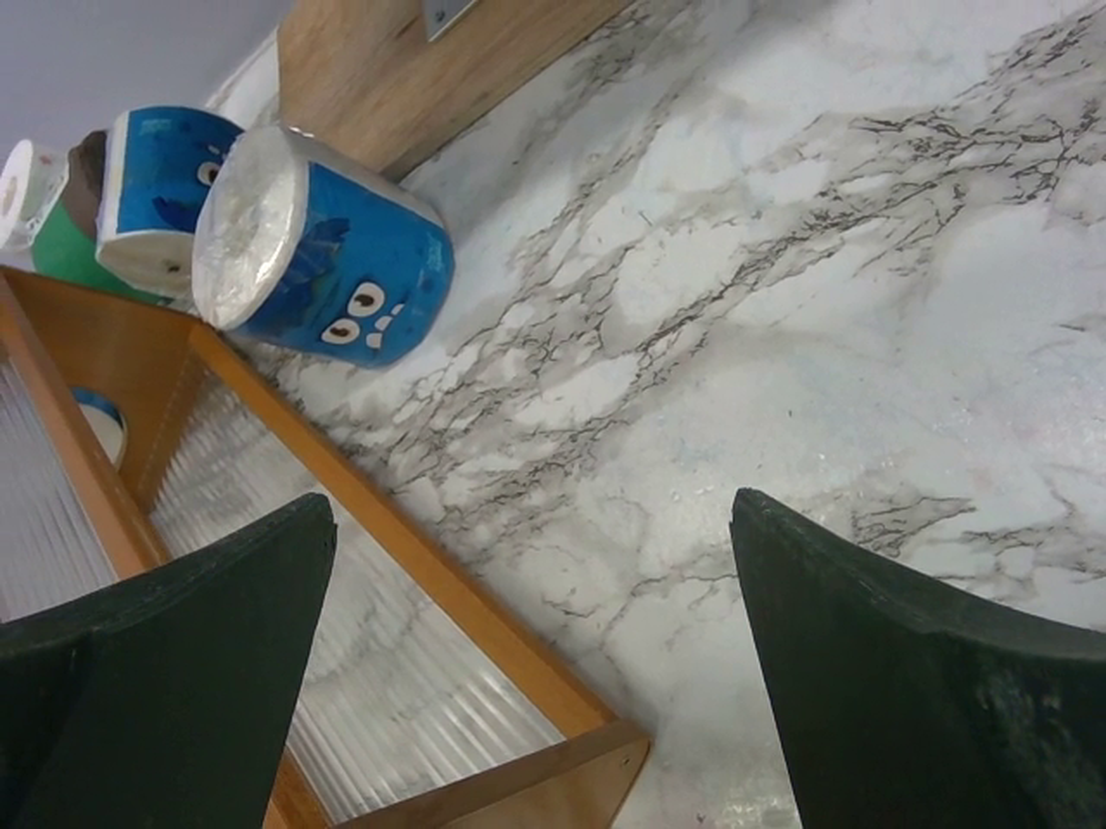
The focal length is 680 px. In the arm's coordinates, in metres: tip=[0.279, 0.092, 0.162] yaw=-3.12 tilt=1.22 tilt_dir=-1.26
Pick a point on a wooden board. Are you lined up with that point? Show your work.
Wooden board: pixel (374, 90)
Where the gripper would land if lowered vertically: (777, 540)
Gap right in the picture ~ -0.237 m
Gap up in the picture ~ 0.314 m
Picture right, in the arm's axes = (cos(yaw), sin(yaw)) = (cos(-3.12), sin(-3.12)) = (-1.000, -0.022)
Picture up, in the arm's axes = (-sin(yaw), cos(yaw)) = (0.022, -1.000)
Move = gap right * picture right + gap up * picture up = -0.237 * (-1.000, -0.022) + 0.314 * (0.022, -1.000) = (0.244, -0.309) m
Goal = tip + move = (0.279, 0.092) + (0.244, -0.309) = (0.523, -0.217) m
Length of the move = sqrt(0.244**2 + (-0.309)**2) = 0.394 m
Lined up (within 0.02 m)? 0.394 >= 0.02, so no
